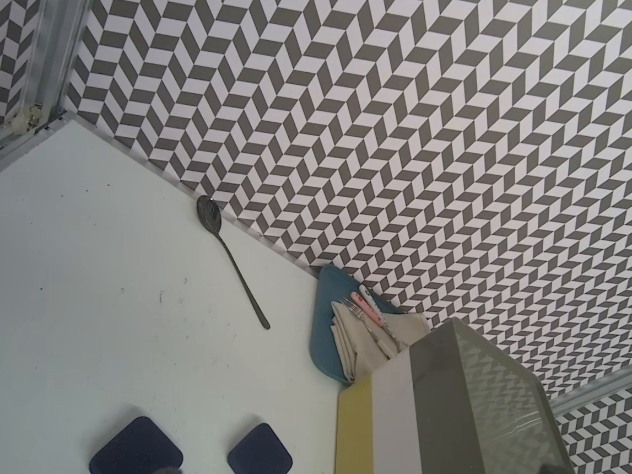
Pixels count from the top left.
Checking the outer box seen at (135, 457) against the point at (30, 296), the one with less depth is the outer box seen at (135, 457).
The dark blue tray seen at (328, 314) and the spoon seen at (231, 256) sit about 7.1 inches from each other.
Relative to the camera, the spoon seen at (231, 256) sits at a depth of 21.2 inches.
Relative to the camera, the point at (9, 200) sits at a depth of 16.0 inches.
Of the dark blue tray seen at (328, 314) and the drawer chest seen at (463, 429), the more distant from the viewpoint is the dark blue tray.
